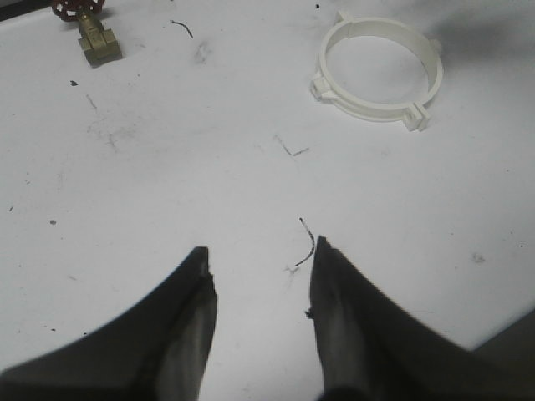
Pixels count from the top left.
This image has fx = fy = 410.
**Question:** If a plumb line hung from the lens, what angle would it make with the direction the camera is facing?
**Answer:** 24 degrees

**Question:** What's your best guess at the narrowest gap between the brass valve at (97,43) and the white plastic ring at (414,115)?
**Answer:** 19.1cm

